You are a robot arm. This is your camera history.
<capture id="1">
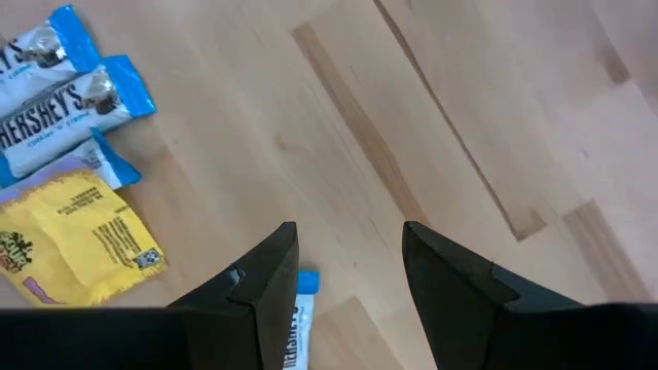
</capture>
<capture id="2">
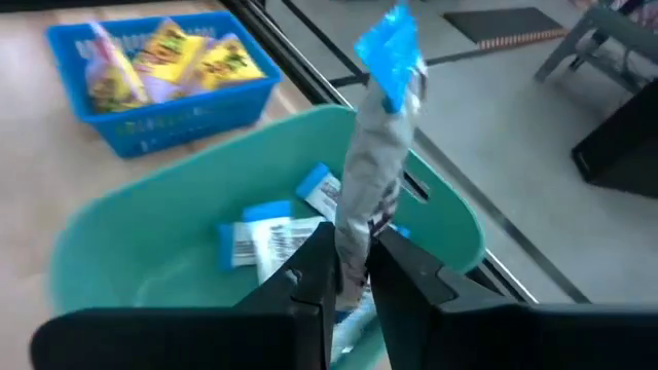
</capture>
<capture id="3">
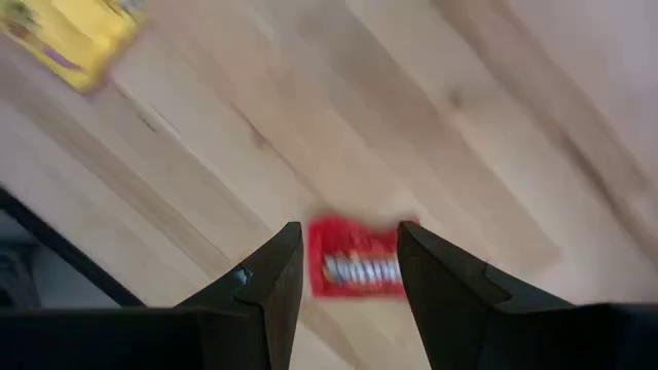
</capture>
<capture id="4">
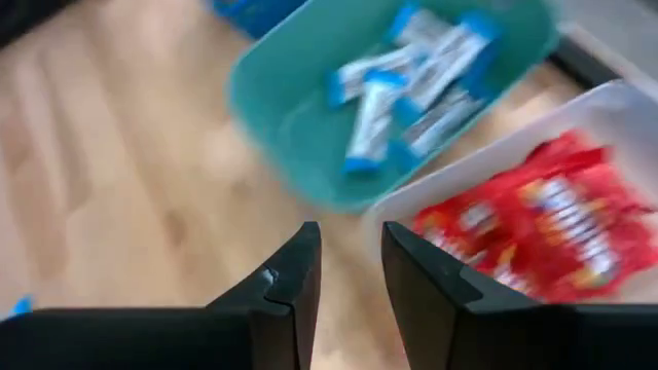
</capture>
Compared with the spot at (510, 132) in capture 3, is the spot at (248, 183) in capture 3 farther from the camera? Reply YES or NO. YES
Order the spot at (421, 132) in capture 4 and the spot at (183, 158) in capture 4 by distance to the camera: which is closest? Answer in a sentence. Between the spot at (183, 158) in capture 4 and the spot at (421, 132) in capture 4, the nearer to the camera turns out to be the spot at (421, 132) in capture 4.
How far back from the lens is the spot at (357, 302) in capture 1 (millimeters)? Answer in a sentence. The distance from the camera to the spot at (357, 302) in capture 1 is 181 mm.
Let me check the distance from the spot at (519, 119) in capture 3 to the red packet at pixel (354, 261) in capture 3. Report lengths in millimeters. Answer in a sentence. Measured in 3D, the distance from the spot at (519, 119) in capture 3 to the red packet at pixel (354, 261) in capture 3 is 129 mm.
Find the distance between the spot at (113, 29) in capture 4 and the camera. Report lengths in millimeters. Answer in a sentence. The spot at (113, 29) in capture 4 sits 401 mm from the camera.
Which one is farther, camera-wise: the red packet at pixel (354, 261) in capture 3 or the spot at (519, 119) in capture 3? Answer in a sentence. Ranking the red packet at pixel (354, 261) in capture 3 and the spot at (519, 119) in capture 3 by depth, the farther comes out as the red packet at pixel (354, 261) in capture 3.
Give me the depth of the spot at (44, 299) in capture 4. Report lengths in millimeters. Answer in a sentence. Seen from the camera, the spot at (44, 299) in capture 4 lies at a depth of 302 mm.
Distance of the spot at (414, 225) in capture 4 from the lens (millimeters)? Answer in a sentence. The camera sees the spot at (414, 225) in capture 4 at a depth of 237 mm.
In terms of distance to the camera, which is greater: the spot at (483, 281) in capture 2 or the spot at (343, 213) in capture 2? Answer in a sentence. Checking the spot at (483, 281) in capture 2 against the spot at (343, 213) in capture 2, the farther from the camera turns out to be the spot at (483, 281) in capture 2.
